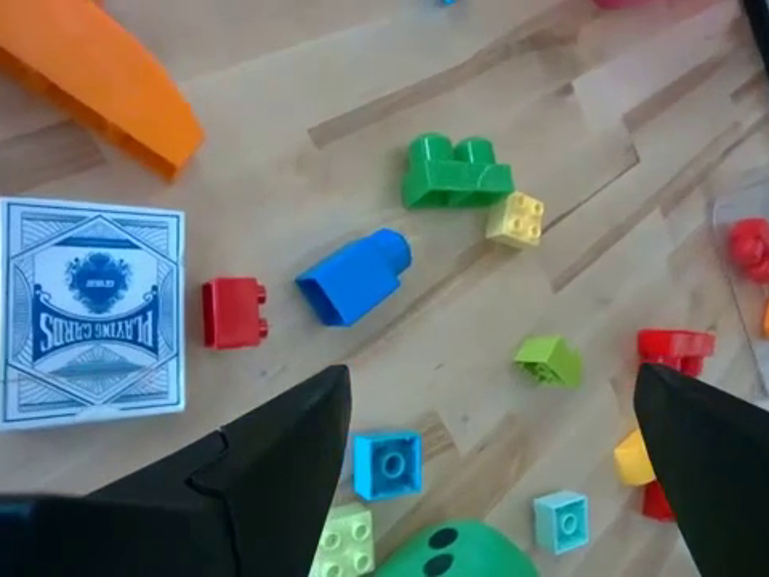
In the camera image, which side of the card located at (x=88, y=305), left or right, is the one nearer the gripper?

right

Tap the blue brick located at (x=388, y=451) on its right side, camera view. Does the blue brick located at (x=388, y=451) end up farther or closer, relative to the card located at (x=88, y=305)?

closer

